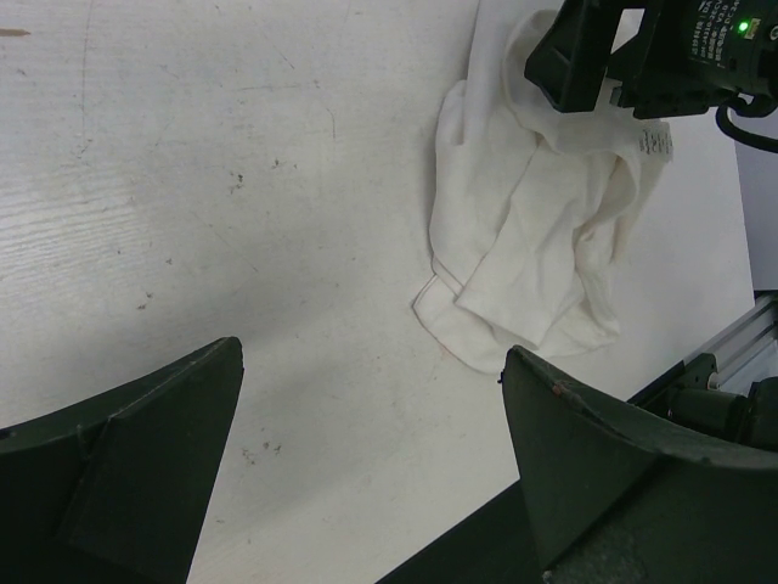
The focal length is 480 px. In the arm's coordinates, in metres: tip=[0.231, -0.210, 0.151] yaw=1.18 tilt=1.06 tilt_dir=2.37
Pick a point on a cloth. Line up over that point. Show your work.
Cloth: pixel (543, 189)
Where the gripper would land: (243, 338)
Error right in the picture: about 0.210 m
Error up in the picture: about 0.110 m
Picture right, in the arm's axes = (cos(yaw), sin(yaw)) = (cos(1.18), sin(1.18)) = (0.381, 0.925)
Picture up, in the arm's axes = (-sin(yaw), cos(yaw)) = (-0.925, 0.381)
Move = error right * picture right + error up * picture up = 0.210 * (0.381, 0.925) + 0.110 * (-0.925, 0.381) = (-0.022, 0.236) m
New position = tip + move = (0.231, -0.210) + (-0.022, 0.236) = (0.209, 0.026) m
Length of the move = sqrt((-0.022)^2 + 0.236^2) = 0.237 m
Lined up already (within 0.02 m)? 0.237 >= 0.02, so no
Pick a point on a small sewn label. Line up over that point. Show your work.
Small sewn label: pixel (654, 139)
Where the gripper would land: (243, 338)
Error right in the picture: about 0.259 m
Error up in the picture: about 0.141 m
Picture right, in the arm's axes = (cos(yaw), sin(yaw)) = (cos(1.18), sin(1.18)) = (0.381, 0.925)
Picture up, in the arm's axes = (-sin(yaw), cos(yaw)) = (-0.925, 0.381)
Move = error right * picture right + error up * picture up = 0.259 * (0.381, 0.925) + 0.141 * (-0.925, 0.381) = (-0.032, 0.293) m
New position = tip + move = (0.231, -0.210) + (-0.032, 0.293) = (0.199, 0.083) m
Length of the move = sqrt((-0.032)^2 + 0.293^2) = 0.295 m
Lined up already (within 0.02 m)? 0.295 >= 0.02, so no
